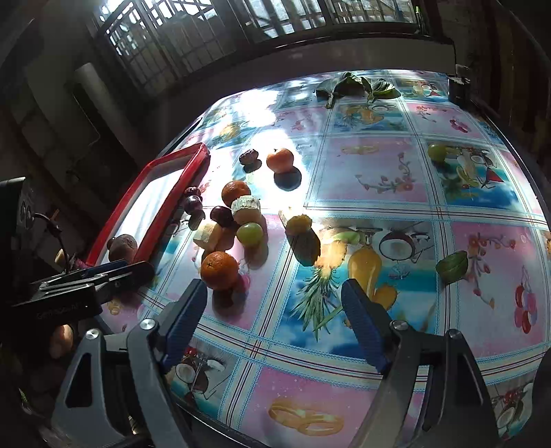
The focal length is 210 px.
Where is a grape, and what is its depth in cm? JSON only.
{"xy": [249, 234], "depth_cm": 20.5}
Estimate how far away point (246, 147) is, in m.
0.361
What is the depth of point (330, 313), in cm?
14.9
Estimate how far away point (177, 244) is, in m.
0.263
